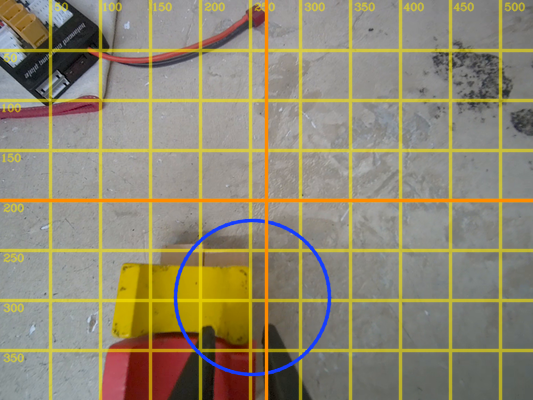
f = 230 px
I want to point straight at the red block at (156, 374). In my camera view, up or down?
down

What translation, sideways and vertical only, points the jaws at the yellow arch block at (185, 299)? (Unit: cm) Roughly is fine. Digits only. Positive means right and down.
-2, -1

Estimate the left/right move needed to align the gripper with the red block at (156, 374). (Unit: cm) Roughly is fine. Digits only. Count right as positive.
-3

